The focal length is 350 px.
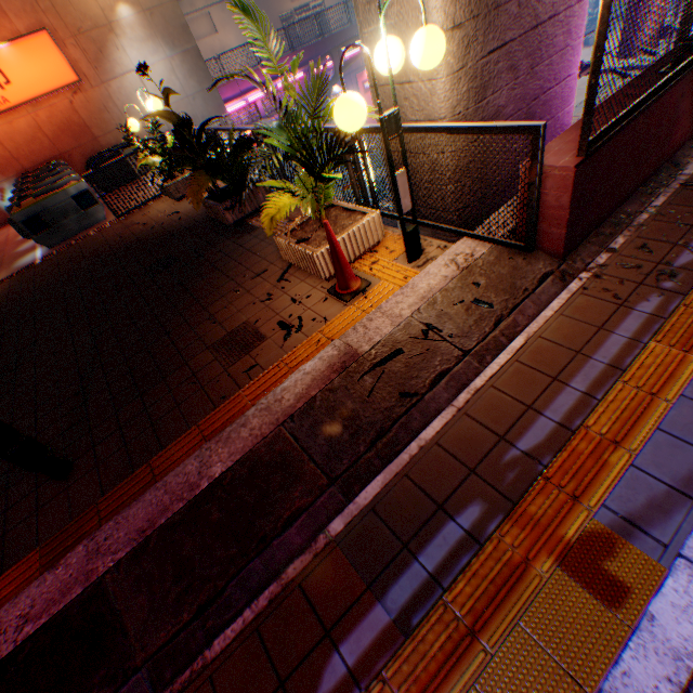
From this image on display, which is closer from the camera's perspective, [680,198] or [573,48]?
[680,198]

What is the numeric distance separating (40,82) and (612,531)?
20.5m

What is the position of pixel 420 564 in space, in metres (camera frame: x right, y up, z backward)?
(0.47, -1.37, -2.18)

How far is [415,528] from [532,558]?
69 cm

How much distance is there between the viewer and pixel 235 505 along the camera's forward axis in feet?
8.71

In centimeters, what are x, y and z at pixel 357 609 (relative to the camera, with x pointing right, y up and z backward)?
(7, -160, -212)

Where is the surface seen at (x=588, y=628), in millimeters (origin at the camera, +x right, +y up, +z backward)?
(1239, -1444, -1774)

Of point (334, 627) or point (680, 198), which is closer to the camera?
point (334, 627)

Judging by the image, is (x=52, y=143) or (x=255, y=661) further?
(x=52, y=143)

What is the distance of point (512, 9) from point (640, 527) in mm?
5215

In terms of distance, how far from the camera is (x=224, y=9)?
3491 centimetres

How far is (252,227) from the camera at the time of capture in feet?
20.9

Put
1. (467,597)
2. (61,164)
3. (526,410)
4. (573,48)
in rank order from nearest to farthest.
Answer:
(467,597), (526,410), (573,48), (61,164)

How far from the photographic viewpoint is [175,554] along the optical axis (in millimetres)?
2516

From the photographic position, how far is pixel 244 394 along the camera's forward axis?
11.2 feet

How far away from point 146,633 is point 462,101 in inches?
227

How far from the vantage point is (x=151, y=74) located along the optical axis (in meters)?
15.1

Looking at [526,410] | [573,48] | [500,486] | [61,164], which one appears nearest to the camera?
[500,486]

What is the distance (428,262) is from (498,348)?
1.41 m

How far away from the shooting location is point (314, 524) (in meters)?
2.53

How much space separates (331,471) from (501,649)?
4.66 feet

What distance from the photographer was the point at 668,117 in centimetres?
372

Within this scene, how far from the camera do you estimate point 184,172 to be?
30.0 feet
